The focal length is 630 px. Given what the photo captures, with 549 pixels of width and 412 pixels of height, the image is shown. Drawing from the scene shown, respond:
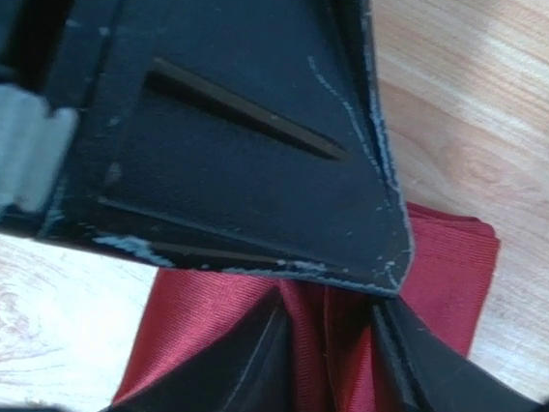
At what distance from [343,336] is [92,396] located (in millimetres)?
79

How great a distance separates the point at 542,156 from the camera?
0.555 feet

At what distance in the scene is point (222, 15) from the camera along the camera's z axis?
0.295ft

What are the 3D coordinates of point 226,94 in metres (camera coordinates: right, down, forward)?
(-0.006, -0.016, 0.090)

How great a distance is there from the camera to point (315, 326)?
0.516 feet

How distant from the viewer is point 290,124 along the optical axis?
0.099 m

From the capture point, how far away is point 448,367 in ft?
0.304

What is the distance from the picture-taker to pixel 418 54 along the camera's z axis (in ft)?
0.573

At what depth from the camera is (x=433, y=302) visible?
16.9 cm

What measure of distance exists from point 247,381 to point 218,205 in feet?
0.087

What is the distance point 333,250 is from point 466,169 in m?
0.074

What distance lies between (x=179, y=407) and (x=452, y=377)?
3.9 centimetres

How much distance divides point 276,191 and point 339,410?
8.2 centimetres

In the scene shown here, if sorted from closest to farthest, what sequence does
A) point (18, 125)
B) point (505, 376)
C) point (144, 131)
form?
point (18, 125), point (144, 131), point (505, 376)

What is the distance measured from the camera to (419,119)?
0.571ft

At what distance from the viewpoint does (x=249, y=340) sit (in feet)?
0.361

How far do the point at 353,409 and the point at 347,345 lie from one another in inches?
0.71

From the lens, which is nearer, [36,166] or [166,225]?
[36,166]

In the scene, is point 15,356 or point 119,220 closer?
point 119,220

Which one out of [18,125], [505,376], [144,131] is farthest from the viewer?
[505,376]

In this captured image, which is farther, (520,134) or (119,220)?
(520,134)

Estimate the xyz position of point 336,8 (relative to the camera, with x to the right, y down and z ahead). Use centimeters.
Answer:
(1.0, -3.2, 10.2)

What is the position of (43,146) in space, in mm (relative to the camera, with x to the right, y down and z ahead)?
(-23, -6, 66)
